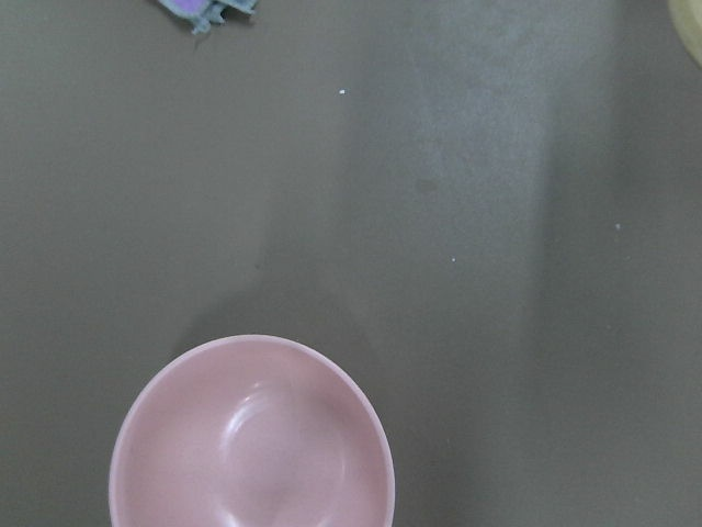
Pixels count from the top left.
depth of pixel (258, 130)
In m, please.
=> 0.324 meters
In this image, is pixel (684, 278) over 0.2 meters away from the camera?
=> Yep
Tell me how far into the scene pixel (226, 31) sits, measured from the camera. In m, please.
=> 0.339 meters
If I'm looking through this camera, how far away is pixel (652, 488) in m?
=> 0.263 meters
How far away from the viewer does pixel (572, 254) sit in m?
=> 0.287 meters
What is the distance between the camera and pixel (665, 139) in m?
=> 0.291 meters
